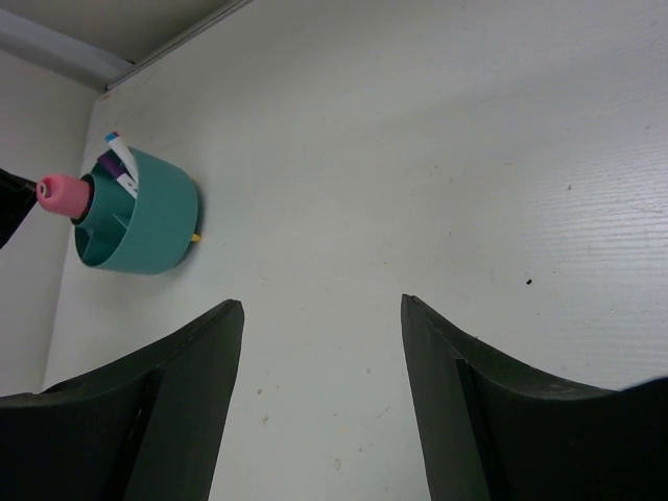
In this image, the teal cup sits on the gripper's left.
Only counting the approach direction, the teal cup is forward of the fingertip plane by 21 cm.
